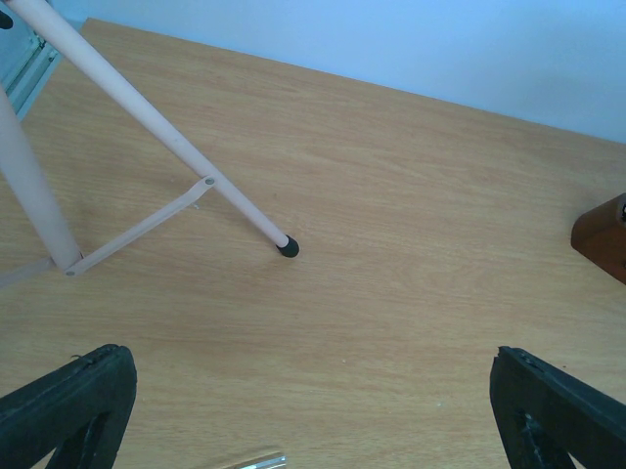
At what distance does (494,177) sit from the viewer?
58.4 cm

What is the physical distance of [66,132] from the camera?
427 mm

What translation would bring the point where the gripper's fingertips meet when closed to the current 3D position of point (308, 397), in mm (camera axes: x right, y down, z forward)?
(-2, 112, 241)

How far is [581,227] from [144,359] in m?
0.584

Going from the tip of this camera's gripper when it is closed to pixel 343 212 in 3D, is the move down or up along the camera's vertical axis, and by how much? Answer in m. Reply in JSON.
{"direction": "up", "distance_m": 0.057}

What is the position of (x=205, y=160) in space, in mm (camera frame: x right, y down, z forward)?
(-73, -50, 269)

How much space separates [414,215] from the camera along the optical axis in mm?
494

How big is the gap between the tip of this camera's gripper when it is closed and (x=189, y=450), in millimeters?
256

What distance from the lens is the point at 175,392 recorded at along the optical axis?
312mm

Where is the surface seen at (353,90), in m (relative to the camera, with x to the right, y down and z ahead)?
(0.070, -0.228, 0.614)

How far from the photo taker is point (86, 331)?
320 millimetres

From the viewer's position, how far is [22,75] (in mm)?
487

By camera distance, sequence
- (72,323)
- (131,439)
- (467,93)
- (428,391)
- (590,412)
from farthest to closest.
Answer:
(467,93), (428,391), (72,323), (131,439), (590,412)

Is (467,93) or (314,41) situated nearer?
(314,41)

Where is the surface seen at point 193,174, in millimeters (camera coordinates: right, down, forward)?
(-134, -66, 440)

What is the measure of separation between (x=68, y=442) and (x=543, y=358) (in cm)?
47.3

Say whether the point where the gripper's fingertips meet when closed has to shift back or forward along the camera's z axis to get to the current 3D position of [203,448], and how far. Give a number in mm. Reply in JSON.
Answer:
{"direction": "forward", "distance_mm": 200}

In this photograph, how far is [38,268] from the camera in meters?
0.337

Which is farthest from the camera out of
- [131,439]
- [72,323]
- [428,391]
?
[428,391]

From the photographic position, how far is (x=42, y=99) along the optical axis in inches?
17.47

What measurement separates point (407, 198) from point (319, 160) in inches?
5.00

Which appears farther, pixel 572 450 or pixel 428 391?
pixel 428 391

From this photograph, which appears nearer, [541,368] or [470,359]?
[541,368]

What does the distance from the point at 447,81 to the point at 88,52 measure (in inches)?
23.41

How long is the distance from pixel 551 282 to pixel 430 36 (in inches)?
15.54

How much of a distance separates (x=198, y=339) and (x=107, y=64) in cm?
23.2

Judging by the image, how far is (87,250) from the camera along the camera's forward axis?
0.358 m
